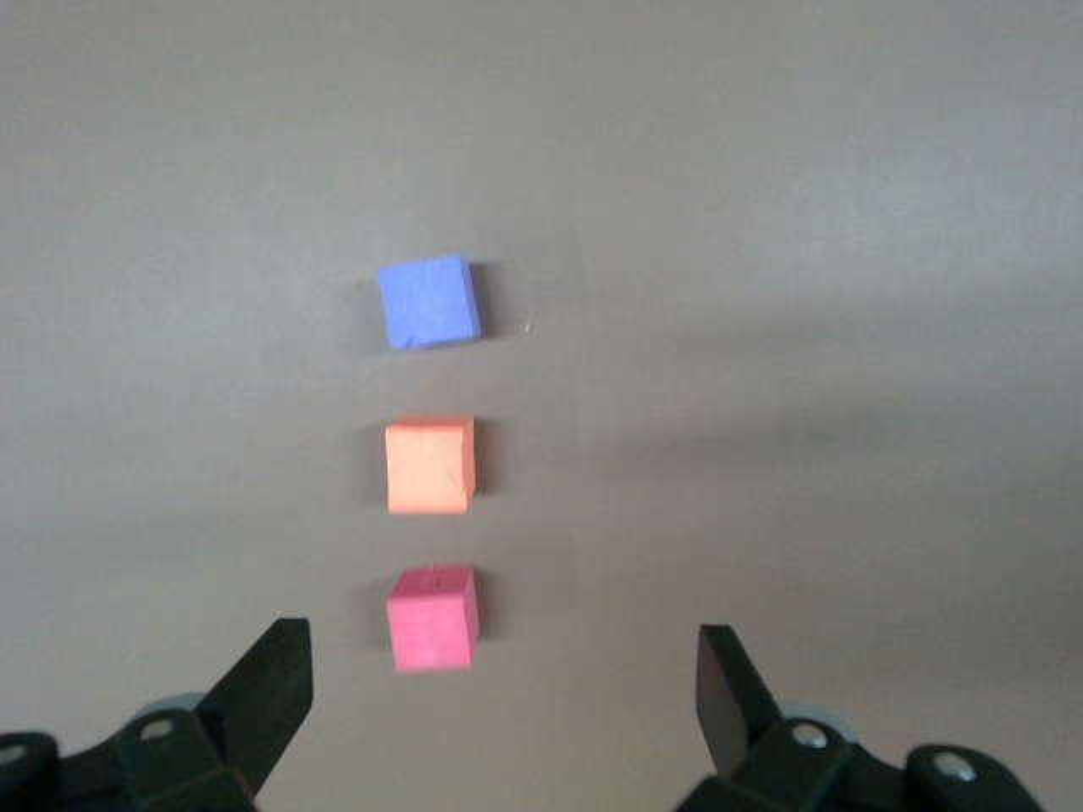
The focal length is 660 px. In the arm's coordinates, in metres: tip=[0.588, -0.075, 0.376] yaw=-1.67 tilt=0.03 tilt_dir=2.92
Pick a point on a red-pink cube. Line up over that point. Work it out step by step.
Red-pink cube: at (434, 599)
Where the gripper would land: (536, 435)
Offset right in the image ≈ -0.081 m
Offset up in the image ≈ -0.119 m
Image right, in the arm's axes = (cos(yaw), sin(yaw)) = (cos(-1.67), sin(-1.67)) = (-0.099, -0.995)
Image up, in the arm's axes = (-sin(yaw), cos(yaw)) = (0.995, -0.099)
Move = offset right · image right + offset up · image up = -0.081 · (-0.099, -0.995) + (-0.119) · (0.995, -0.099) = (-0.110, 0.092) m
Target = tip + move = (0.588, -0.075) + (-0.110, 0.092) = (0.478, 0.017) m
Distance to move = √((-0.110)² + 0.092²) = 0.143 m
Lined up to begin with (within 0.02 m)? 0.143 ≥ 0.02, so no
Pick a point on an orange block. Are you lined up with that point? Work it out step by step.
Orange block: at (430, 447)
Where the gripper would land: (536, 435)
Offset right in the image ≈ -0.077 m
Offset up in the image ≈ 0.001 m
Image right, in the arm's axes = (cos(yaw), sin(yaw)) = (cos(-1.67), sin(-1.67)) = (-0.099, -0.995)
Image up, in the arm's axes = (-sin(yaw), cos(yaw)) = (0.995, -0.099)
Move = offset right · image right + offset up · image up = -0.077 · (-0.099, -0.995) + 0.001 · (0.995, -0.099) = (0.009, 0.077) m
Target = tip + move = (0.588, -0.075) + (0.009, 0.077) = (0.597, 0.002) m
Distance to move = √(0.009² + 0.077²) = 0.078 m
Lined up (within 0.02 m)? 0.078 ≥ 0.02, so no
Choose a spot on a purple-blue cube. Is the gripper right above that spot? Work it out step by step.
Purple-blue cube: at (430, 308)
Where the gripper would land: (536, 435)
Offset right in the image ≈ -0.071 m
Offset up in the image ≈ 0.102 m
Image right, in the arm's axes = (cos(yaw), sin(yaw)) = (cos(-1.67), sin(-1.67)) = (-0.099, -0.995)
Image up, in the arm's axes = (-sin(yaw), cos(yaw)) = (0.995, -0.099)
Move = offset right · image right + offset up · image up = -0.071 · (-0.099, -0.995) + 0.102 · (0.995, -0.099) = (0.109, 0.061) m
Target = tip + move = (0.588, -0.075) + (0.109, 0.061) = (0.697, -0.014) m
Distance to move = √(0.109² + 0.061²) = 0.125 m
Lined up (within 0.02 m)? 0.125 ≥ 0.02, so no
